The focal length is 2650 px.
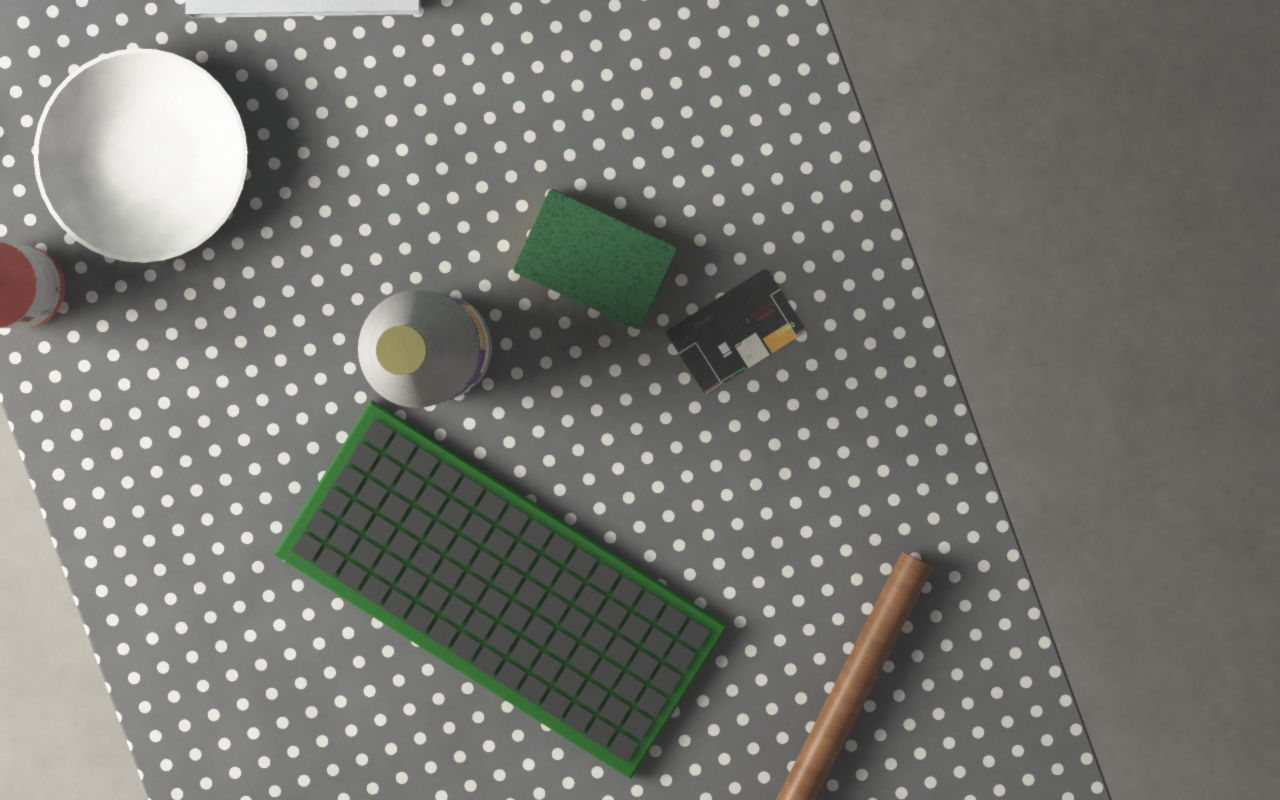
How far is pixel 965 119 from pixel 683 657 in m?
0.862

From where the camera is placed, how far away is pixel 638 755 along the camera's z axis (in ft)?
6.191

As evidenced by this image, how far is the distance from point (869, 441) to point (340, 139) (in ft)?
1.428

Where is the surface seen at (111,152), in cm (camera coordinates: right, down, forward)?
(-37.6, -17.6, 188.6)

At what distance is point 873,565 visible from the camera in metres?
1.898

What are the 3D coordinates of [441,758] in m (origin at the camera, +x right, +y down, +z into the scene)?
(-0.142, 0.257, 1.901)

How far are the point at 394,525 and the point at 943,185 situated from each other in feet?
2.871

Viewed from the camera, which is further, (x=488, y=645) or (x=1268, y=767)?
(x=1268, y=767)

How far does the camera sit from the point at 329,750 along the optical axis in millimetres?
1901

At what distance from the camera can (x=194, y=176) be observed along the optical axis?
6.188 feet

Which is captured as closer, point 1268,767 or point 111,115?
point 111,115

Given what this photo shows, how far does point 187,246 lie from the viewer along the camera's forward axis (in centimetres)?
185.4

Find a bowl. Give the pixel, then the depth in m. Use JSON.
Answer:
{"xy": [140, 155], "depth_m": 1.886}

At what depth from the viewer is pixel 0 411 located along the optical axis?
8.419 ft

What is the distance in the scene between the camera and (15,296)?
1.777 m

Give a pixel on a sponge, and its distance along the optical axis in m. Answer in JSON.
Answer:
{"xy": [595, 259], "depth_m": 1.866}

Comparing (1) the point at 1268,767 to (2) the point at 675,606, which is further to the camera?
(1) the point at 1268,767

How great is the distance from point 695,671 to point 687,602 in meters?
0.049

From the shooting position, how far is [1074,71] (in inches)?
100.68
